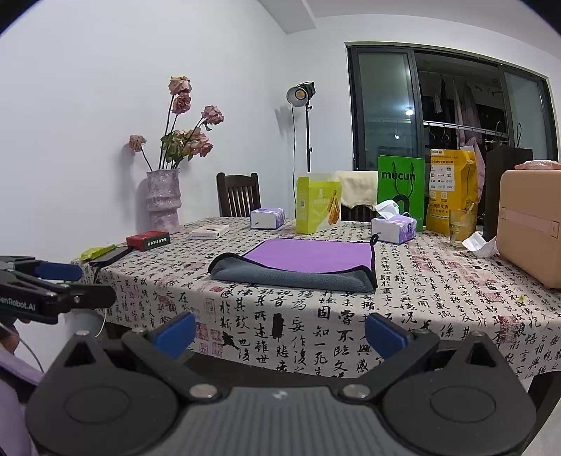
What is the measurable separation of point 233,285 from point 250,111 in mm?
1540

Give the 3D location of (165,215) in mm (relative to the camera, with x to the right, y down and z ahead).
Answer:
(-417, -134, 868)

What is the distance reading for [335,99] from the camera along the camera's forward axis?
205.1 centimetres

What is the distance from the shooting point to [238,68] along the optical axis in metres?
1.359

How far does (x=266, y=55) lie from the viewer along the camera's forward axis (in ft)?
5.480

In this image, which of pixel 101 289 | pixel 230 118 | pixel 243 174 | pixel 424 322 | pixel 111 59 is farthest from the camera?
pixel 243 174

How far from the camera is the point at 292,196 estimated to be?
2.261m

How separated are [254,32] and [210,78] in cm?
84.6

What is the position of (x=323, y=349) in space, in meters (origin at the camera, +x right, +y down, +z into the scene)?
(0.061, 0.140, 0.358)

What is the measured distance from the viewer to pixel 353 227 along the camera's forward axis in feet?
3.073

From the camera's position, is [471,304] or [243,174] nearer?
[471,304]

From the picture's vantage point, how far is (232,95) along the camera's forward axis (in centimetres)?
135.9

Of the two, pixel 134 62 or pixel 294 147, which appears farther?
pixel 294 147

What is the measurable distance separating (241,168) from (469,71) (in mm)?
2786

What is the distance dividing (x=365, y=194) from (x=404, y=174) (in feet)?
2.890

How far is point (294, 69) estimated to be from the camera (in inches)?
80.99

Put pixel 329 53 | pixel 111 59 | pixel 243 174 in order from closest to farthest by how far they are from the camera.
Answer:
1. pixel 111 59
2. pixel 243 174
3. pixel 329 53

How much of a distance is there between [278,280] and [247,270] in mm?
59

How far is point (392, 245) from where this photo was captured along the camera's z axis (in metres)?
0.662

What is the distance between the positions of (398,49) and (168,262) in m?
2.688

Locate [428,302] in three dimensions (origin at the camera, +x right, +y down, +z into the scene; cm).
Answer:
(22.0, 7.5, 34.0)

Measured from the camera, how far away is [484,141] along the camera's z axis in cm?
227.5

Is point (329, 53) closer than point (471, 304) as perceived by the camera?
No
